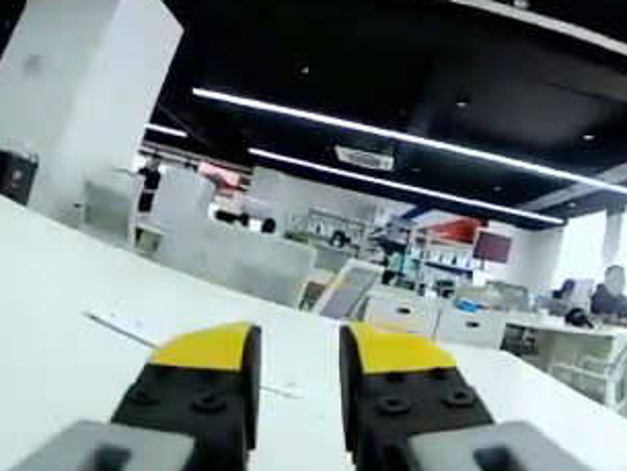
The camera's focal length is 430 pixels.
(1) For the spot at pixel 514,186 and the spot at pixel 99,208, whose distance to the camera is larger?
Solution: spot at pixel 514,186
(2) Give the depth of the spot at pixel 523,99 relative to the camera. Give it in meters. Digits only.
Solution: 3.81
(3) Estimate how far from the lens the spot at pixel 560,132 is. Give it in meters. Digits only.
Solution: 4.26
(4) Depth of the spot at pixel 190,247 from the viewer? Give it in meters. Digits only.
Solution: 1.27
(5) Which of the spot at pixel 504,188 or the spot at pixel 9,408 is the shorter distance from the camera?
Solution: spot at pixel 9,408
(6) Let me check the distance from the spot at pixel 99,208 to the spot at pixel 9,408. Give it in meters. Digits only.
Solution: 2.66
